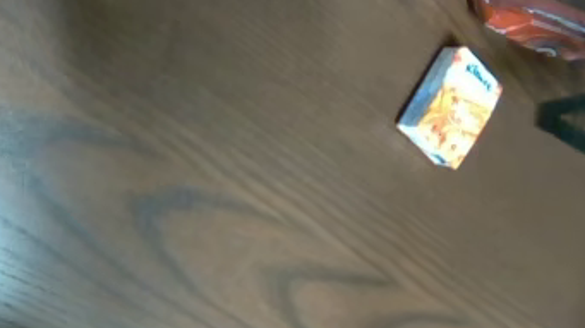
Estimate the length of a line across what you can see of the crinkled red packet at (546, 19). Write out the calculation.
Physical size: about 4.1 cm
Endpoints: (535, 50), (554, 1)
Apparent size = sqrt((554 - 535)^2 + (50 - 1)^2) = 53 px
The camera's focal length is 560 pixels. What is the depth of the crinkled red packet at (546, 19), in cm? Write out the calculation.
Distance from the camera = focal length * physical size / apparent size = 560 * 4.1 / 53 = 43.3 cm
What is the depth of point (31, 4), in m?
0.32
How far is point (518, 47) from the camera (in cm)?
45.2
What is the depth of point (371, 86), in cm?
40.4
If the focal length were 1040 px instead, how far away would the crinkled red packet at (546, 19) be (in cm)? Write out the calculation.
Distance from the camera = focal length * physical size / apparent size = 1040 * 4.1 / 53 = 80.5 cm
